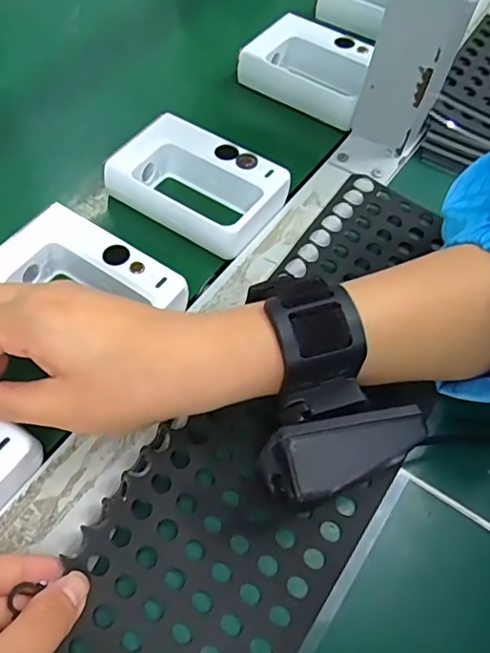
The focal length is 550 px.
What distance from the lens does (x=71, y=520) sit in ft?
0.749

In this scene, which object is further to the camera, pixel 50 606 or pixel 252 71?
pixel 252 71

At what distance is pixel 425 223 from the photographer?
1.158 feet

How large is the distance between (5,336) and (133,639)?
13.0 centimetres

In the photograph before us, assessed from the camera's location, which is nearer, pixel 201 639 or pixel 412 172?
pixel 201 639

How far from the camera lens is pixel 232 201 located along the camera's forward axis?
350 mm

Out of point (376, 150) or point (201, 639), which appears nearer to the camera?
point (201, 639)

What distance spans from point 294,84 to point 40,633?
363 mm

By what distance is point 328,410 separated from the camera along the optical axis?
0.738ft

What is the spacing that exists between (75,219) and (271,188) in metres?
0.113

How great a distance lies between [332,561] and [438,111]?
11.48 inches

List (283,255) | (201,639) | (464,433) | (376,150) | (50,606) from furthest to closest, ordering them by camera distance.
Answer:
(376,150) → (283,255) → (464,433) → (201,639) → (50,606)

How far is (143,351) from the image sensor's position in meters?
0.204

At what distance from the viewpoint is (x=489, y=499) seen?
0.851 feet

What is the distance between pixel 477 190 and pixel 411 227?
0.056 metres

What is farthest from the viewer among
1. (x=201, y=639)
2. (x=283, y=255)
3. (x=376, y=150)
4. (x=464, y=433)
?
(x=376, y=150)

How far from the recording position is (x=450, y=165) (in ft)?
1.255

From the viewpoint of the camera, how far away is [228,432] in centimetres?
25.8

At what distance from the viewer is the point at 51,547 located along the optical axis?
0.221 metres

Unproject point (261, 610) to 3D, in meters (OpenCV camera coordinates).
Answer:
(0.006, 0.117, 0.219)

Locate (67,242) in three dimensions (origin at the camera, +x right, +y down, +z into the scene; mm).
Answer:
(-97, -44, 290)

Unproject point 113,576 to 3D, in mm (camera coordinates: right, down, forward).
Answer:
(-54, 103, 213)

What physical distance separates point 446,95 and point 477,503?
264 mm
